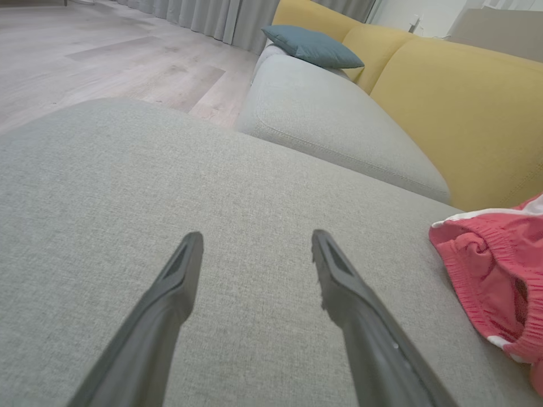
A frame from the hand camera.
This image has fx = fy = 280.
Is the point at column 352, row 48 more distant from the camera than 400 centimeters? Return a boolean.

false

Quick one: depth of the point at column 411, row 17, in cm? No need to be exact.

Around 212 centimeters.

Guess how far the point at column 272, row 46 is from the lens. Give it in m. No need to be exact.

1.76 meters.

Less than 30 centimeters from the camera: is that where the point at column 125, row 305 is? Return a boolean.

true

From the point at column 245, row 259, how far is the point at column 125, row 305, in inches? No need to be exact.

Around 4 inches.

